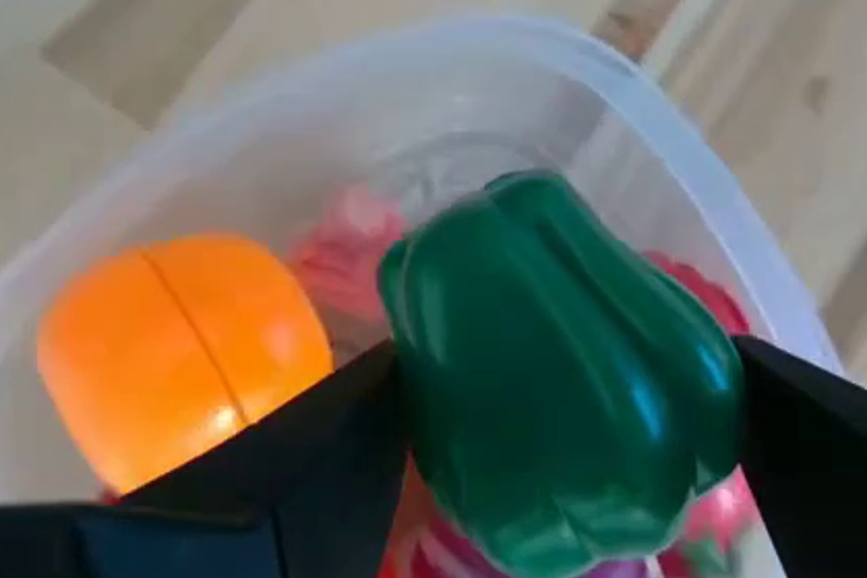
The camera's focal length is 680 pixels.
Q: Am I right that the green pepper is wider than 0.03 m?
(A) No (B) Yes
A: (B) Yes
